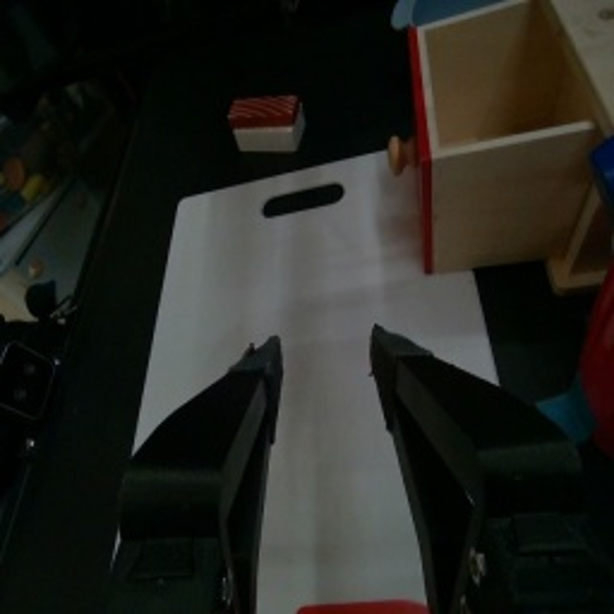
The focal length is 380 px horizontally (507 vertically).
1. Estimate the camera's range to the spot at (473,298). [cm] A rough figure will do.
27 centimeters
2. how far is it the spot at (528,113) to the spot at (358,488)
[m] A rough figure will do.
0.27 meters
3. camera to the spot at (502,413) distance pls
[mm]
82 millimeters
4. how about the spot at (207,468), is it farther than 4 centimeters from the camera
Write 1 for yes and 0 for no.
1
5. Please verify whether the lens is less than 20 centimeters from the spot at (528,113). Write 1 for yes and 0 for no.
0
